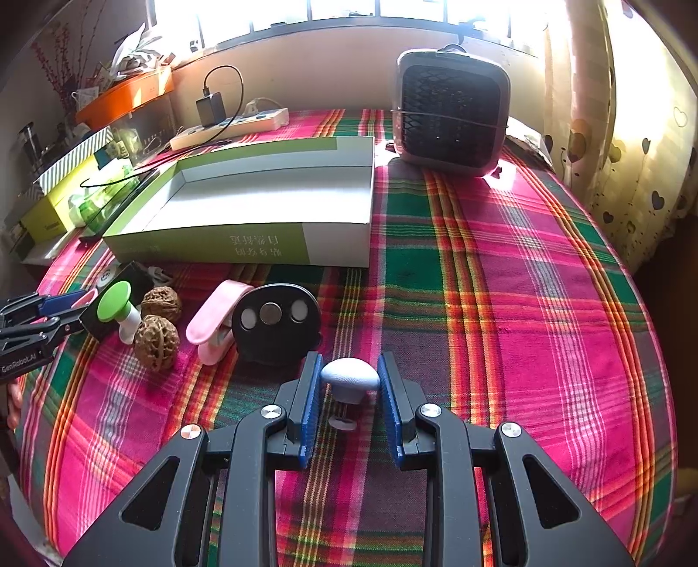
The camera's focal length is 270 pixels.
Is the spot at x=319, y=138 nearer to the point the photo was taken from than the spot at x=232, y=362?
no
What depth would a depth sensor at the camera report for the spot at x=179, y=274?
Roughly 178 mm.
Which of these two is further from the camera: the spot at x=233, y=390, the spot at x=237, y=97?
The spot at x=237, y=97, it's more distant.
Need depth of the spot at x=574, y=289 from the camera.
Estimated at 151 mm.
